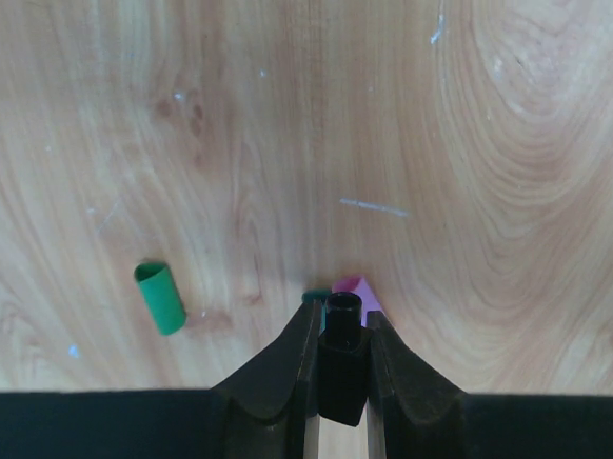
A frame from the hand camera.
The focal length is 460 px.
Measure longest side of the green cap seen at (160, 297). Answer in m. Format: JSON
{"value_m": 0.032}

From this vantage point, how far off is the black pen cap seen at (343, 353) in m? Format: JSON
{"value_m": 0.109}

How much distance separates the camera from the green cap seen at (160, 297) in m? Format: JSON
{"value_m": 0.179}

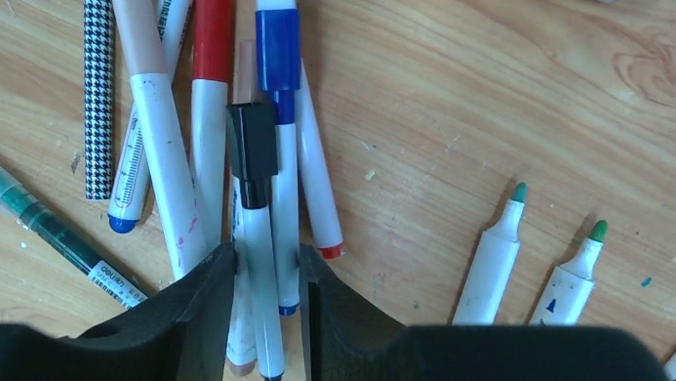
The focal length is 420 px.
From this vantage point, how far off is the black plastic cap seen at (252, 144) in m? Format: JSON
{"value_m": 0.125}

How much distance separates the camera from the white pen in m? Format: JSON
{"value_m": 0.136}

